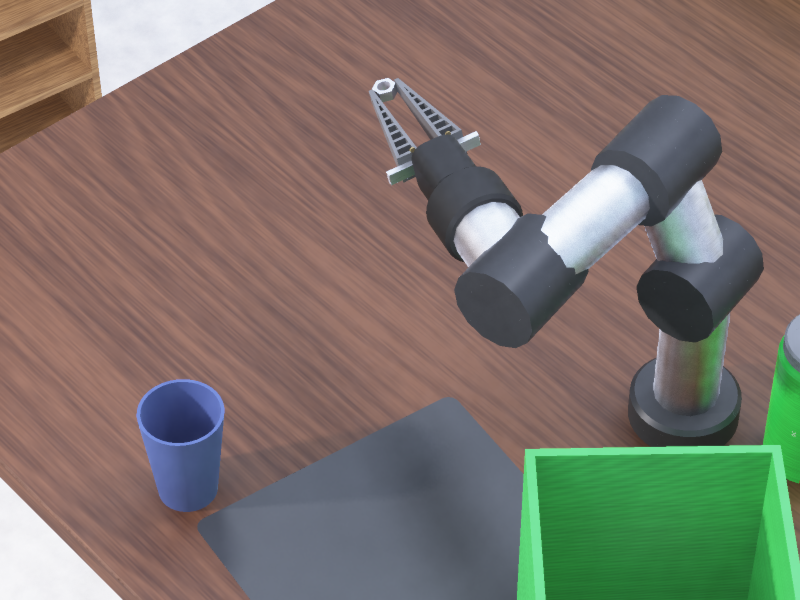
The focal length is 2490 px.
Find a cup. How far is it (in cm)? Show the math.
Position in the image: (183, 441)
Endpoints: (180, 379), (180, 510)
Span in pixels = 510 - 379 = 131 px
Actual span ≈ 11.8 cm
Distance from the camera = focal length * actual span / span in pixels = 2490 * 11.8 / 131 = 224.3 cm
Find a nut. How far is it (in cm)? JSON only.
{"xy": [388, 89], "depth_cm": 222.5}
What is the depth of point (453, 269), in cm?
238.5
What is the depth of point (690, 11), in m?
2.64
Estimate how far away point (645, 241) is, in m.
2.41
